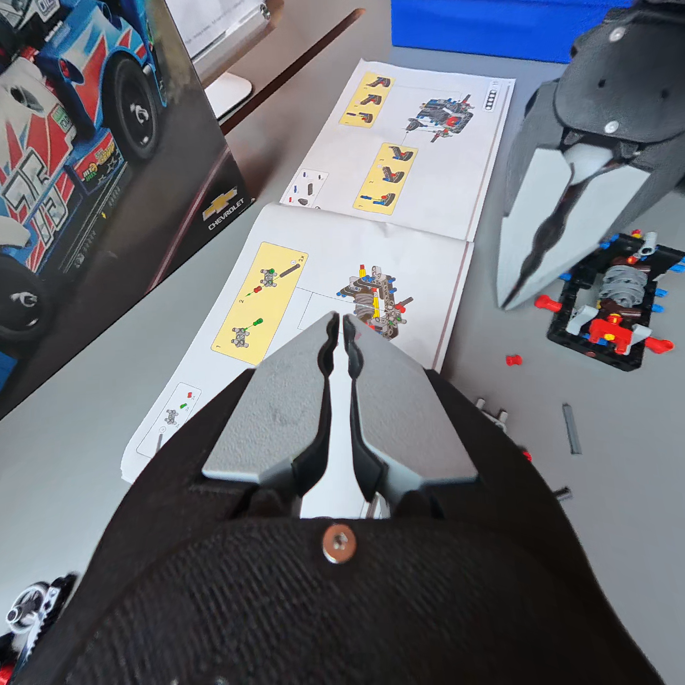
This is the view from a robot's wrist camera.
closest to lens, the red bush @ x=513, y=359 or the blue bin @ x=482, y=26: red bush
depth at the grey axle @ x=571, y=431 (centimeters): 19
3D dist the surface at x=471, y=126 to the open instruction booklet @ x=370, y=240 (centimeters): 20
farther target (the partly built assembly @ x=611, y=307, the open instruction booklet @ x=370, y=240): open instruction booklet
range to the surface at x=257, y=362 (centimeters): 23
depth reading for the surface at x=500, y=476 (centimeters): 6
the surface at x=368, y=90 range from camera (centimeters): 35
